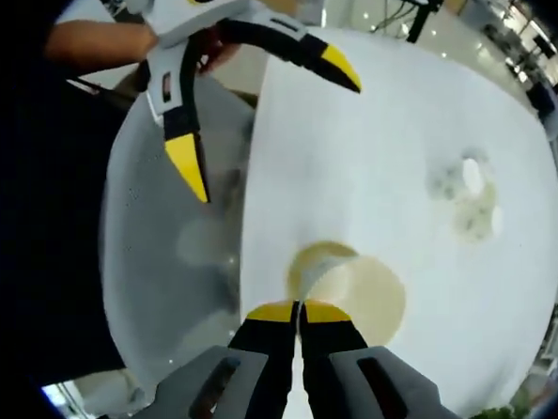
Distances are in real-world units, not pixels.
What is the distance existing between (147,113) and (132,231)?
0.14 metres

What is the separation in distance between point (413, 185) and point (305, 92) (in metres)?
0.23

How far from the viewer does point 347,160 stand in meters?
0.27

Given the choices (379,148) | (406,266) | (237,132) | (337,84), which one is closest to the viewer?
(337,84)

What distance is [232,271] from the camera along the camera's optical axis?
28.0 cm

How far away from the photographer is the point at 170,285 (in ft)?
0.69

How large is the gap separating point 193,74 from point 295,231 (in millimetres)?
216

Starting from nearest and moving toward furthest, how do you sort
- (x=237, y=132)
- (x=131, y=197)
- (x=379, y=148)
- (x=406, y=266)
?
(x=131, y=197)
(x=406, y=266)
(x=379, y=148)
(x=237, y=132)

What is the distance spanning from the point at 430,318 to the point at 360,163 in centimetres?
27.5

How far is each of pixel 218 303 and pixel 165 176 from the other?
7.57 inches

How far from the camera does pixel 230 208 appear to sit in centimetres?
28.2

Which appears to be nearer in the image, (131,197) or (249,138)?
(131,197)

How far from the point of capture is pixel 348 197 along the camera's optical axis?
10.14 inches

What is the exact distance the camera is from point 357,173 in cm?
26.1

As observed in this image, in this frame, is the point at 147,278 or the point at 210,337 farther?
the point at 210,337

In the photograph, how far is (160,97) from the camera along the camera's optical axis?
4.17 inches

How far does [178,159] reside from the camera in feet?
0.38

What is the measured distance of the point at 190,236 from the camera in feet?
0.78

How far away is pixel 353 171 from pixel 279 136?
0.393 ft

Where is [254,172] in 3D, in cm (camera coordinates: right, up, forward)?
(-3.6, 5.3, 28.0)

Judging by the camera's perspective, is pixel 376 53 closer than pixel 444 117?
No

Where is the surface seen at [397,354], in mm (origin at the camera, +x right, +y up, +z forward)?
(182, -232, 210)

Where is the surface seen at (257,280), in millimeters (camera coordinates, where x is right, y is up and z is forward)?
(-30, -96, 258)
